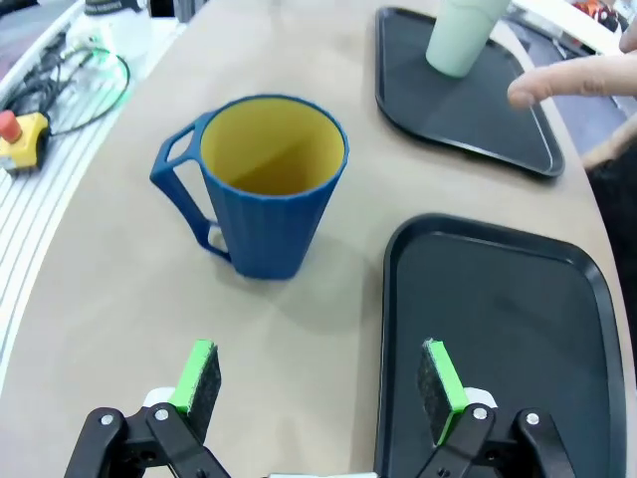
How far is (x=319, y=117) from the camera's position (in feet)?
0.643

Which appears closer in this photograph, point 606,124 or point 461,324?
point 461,324

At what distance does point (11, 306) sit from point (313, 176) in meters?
0.434

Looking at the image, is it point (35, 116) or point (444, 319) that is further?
point (35, 116)

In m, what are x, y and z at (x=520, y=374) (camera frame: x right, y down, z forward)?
(0.166, 0.105, 0.253)

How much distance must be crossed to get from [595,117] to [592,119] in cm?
10.9

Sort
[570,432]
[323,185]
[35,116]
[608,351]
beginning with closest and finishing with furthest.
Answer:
[323,185] → [570,432] → [608,351] → [35,116]

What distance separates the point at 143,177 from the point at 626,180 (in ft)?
2.088

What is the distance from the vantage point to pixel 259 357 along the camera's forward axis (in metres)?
0.239

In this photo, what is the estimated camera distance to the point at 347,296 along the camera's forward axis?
10.67 inches

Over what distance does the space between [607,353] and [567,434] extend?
0.344 ft

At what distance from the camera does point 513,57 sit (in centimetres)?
51.4

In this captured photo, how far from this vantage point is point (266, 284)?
0.265 m

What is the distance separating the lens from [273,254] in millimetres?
220

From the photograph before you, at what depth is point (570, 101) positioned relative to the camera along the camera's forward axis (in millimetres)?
2342

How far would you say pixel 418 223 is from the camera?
0.297 meters

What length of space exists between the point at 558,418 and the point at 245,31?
0.579 m

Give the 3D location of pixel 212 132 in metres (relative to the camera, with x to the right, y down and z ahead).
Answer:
(-0.059, -0.063, 0.185)

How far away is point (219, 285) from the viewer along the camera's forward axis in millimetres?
259

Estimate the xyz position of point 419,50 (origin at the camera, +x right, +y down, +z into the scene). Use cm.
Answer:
(14.9, -29.4, 46.6)

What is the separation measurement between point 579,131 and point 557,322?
268.2cm

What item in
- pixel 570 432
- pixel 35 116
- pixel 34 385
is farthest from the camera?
pixel 35 116

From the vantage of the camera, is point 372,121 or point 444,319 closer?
point 444,319
